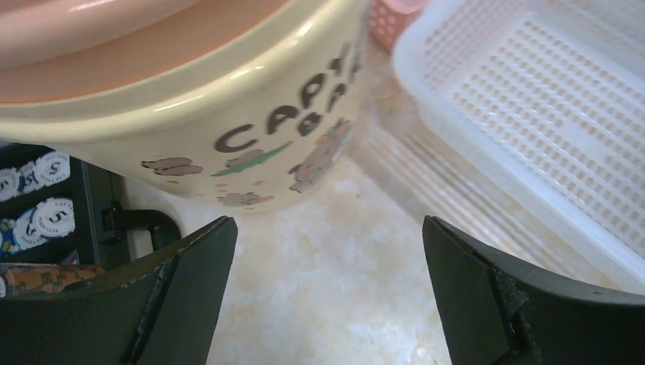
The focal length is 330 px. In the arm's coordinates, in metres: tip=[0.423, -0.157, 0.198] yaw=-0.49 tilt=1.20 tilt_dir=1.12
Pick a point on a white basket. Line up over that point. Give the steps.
White basket: at (520, 70)
Spot straight below the gripper: (346, 261)
Gap right in the image ≈ 0.196 m
Gap up in the image ≈ 0.202 m
Image right, in the arm's axes = (cos(yaw), sin(yaw)) = (cos(-0.49), sin(-0.49)) = (0.882, -0.471)
Image up, in the arm's axes = (-sin(yaw), cos(yaw)) = (0.471, 0.882)
Move = gap right · image right + gap up · image up = 0.196 · (0.882, -0.471) + 0.202 · (0.471, 0.882) = (0.268, 0.086) m
Goal = tip + move = (0.423, -0.157) + (0.268, 0.086) = (0.691, -0.071) m
Length of the move = √(0.268² + 0.086²) = 0.281 m
Lined up before moving (within 0.02 m)? 0.281 ≥ 0.02, so no
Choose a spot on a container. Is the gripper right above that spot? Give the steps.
Container: at (222, 125)
Spot straight below the gripper: (346, 261)
Gap right in the image ≈ -0.040 m
Gap up in the image ≈ 0.034 m
Image right, in the arm's axes = (cos(yaw), sin(yaw)) = (cos(-0.49), sin(-0.49)) = (0.882, -0.471)
Image up, in the arm's axes = (-sin(yaw), cos(yaw)) = (0.471, 0.882)
Move = gap right · image right + gap up · image up = -0.040 · (0.882, -0.471) + 0.034 · (0.471, 0.882) = (-0.019, 0.049) m
Goal = tip + move = (0.423, -0.157) + (-0.019, 0.049) = (0.404, -0.108) m
Length of the move = √((-0.019)² + 0.049²) = 0.053 m
Lined up (within 0.02 m)? 0.053 ≥ 0.02, so no
